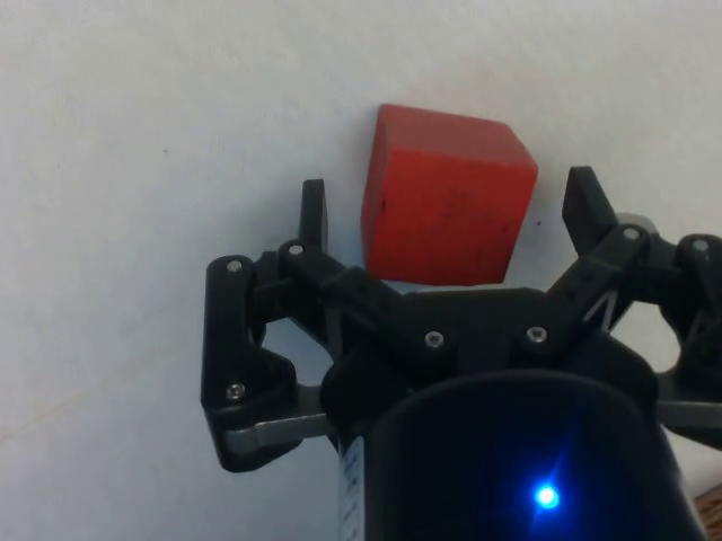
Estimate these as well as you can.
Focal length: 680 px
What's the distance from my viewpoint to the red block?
about 8.7 in

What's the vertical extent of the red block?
about 2.2 in

